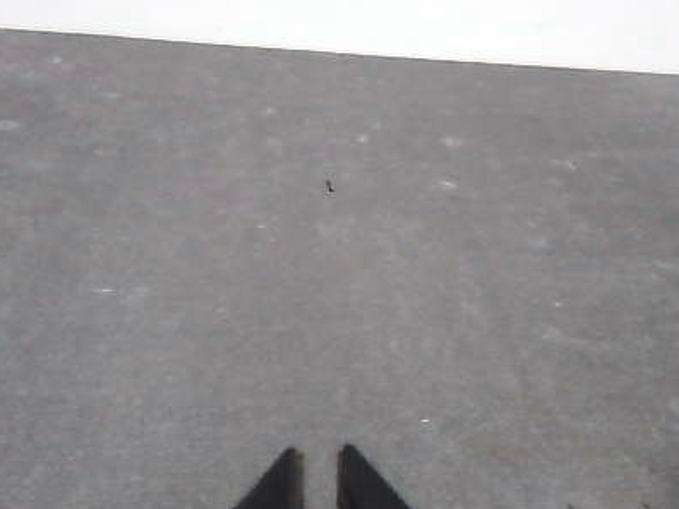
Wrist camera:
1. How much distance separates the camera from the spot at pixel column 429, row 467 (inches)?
Roughly 11.3 inches from the viewpoint.
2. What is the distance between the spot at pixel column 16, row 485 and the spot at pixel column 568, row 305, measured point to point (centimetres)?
roughly 26.5 centimetres
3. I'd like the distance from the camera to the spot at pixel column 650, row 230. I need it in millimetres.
It's 473 millimetres away.
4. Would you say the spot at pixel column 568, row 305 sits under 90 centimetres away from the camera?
yep
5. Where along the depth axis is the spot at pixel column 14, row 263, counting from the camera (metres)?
About 0.378 metres.
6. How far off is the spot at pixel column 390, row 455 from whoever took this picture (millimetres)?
The depth is 290 millimetres.
